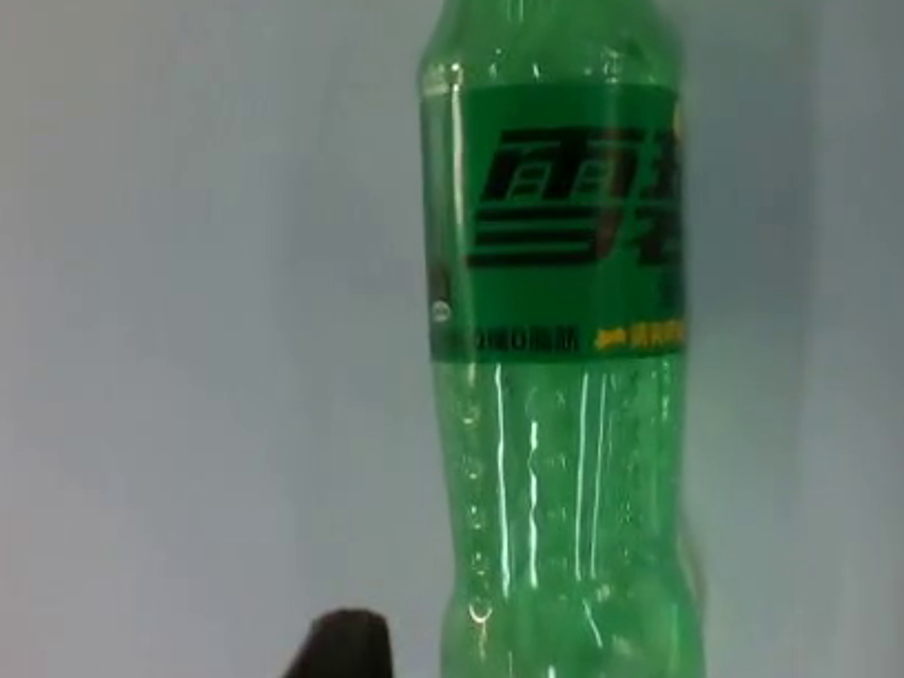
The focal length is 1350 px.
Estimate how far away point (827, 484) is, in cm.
33.3
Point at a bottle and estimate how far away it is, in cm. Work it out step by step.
Position in the image: (550, 72)
Edges: (431, 284), (682, 275)
Apparent size = sqrt((682 - 431)^2 + (284 - 275)^2) = 251 px
True size: about 5.6 cm
Depth = focal length * true size / apparent size = 1350 * 5.6 / 251 = 30.1 cm
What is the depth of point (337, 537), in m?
0.367
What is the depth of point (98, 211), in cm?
38.0
